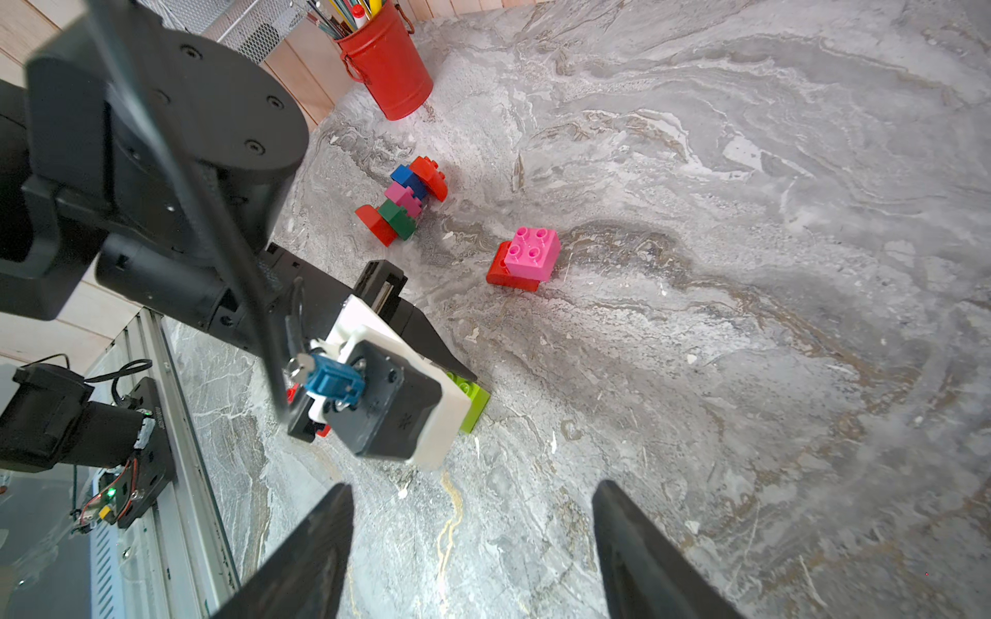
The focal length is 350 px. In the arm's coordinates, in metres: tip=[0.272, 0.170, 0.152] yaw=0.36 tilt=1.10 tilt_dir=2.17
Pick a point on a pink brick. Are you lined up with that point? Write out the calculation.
Pink brick: pixel (529, 258)
Where the gripper would land if lowered straight down: (579, 527)
Error right in the picture ≈ -0.004 m
Error up in the picture ≈ 0.157 m
Picture right, in the arm's axes = (cos(yaw), sin(yaw)) = (cos(0.36), sin(0.36)) = (0.936, 0.352)
Picture up, in the arm's axes = (-sin(yaw), cos(yaw)) = (-0.352, 0.936)
Move = error right · picture right + error up · picture up = -0.004 · (0.936, 0.352) + 0.157 · (-0.352, 0.936) = (-0.059, 0.146) m
New position = tip + move = (0.272, 0.170) + (-0.059, 0.146) = (0.213, 0.316) m
Length of the move = √((-0.059)² + 0.146²) = 0.157 m
Lined up (within 0.02 m)? 0.157 ≥ 0.02, so no
